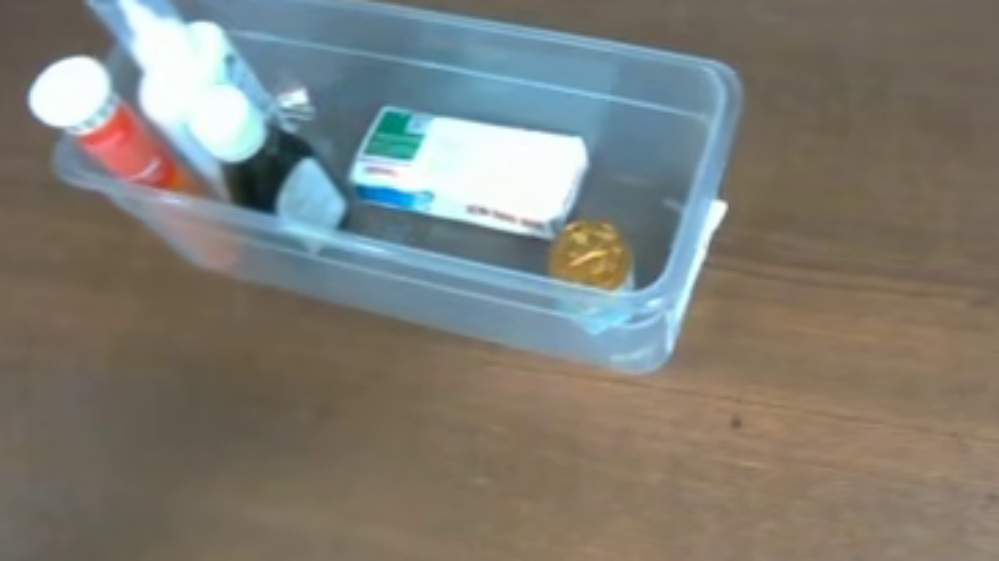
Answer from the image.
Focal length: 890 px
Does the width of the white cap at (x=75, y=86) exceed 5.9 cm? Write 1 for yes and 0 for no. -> 0
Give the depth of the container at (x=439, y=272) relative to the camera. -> about 39.9 cm
